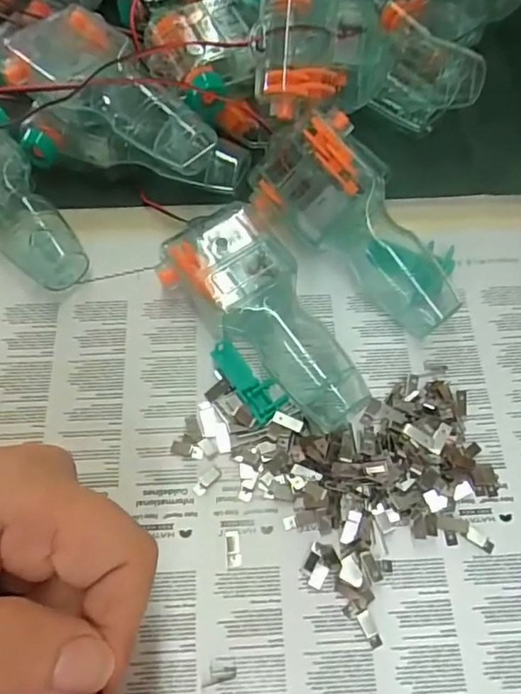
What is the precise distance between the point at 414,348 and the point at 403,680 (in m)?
0.14

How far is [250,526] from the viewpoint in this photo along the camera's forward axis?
0.23m

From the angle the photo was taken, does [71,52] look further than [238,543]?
Yes

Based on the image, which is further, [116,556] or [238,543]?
[238,543]

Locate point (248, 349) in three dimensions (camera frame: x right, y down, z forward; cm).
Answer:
(-0.6, 0.1, 26.2)

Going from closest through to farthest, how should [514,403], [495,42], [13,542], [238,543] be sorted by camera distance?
[13,542], [238,543], [514,403], [495,42]

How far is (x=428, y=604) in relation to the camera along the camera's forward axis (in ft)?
0.73

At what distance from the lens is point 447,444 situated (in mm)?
238

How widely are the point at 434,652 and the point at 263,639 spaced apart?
6.9 cm

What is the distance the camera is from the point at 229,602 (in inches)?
8.65

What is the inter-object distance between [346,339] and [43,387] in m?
0.15

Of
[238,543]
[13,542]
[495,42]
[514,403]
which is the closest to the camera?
[13,542]

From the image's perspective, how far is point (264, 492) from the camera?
0.24 m

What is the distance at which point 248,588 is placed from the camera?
0.729 ft

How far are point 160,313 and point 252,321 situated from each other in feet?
0.17

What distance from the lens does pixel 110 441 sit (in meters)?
0.25

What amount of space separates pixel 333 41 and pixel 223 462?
20.7cm

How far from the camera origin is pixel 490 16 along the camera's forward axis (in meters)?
0.35

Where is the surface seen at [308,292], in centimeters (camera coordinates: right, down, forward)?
(2.5, -2.9, 27.9)

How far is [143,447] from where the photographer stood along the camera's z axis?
0.24 m

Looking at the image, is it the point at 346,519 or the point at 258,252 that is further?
the point at 258,252

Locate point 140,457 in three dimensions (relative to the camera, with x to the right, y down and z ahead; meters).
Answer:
(-0.054, 0.050, 0.243)

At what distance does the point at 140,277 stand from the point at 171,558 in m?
0.14
